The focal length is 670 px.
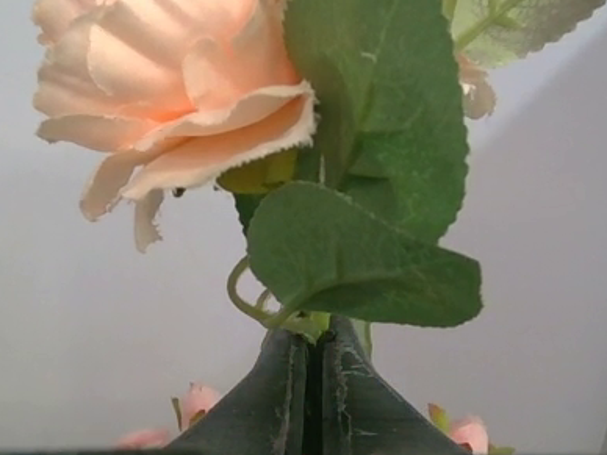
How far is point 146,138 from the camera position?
0.096 m

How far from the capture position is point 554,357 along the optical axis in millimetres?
721

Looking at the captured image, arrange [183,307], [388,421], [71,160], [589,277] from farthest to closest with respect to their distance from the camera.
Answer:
[589,277] → [183,307] → [71,160] → [388,421]

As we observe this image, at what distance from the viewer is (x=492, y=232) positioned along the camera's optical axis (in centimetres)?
66.2

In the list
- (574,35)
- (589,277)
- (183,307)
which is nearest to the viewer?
(183,307)

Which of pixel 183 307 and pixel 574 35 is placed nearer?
pixel 183 307

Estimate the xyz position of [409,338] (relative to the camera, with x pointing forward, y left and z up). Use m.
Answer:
(0.662, -0.105, -0.111)

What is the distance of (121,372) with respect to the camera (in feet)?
1.903

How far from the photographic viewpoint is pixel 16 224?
52.9 cm

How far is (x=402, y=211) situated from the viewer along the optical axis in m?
0.090

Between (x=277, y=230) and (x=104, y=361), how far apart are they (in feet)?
1.700

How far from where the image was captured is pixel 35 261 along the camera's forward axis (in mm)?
539

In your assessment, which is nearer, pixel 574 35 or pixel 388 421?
pixel 388 421

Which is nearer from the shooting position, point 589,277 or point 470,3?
point 470,3

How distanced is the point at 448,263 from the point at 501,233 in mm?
606

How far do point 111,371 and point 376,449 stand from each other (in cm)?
53.8

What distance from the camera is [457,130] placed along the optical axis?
0.278 ft

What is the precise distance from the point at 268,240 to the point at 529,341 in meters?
0.667

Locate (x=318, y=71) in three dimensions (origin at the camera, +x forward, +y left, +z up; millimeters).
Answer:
(88, -2, 20)

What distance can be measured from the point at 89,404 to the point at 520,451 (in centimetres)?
46.7

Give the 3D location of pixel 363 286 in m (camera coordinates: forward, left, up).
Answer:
(0.094, -0.008, -0.008)

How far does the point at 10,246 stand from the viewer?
0.531 m

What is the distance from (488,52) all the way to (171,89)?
48mm
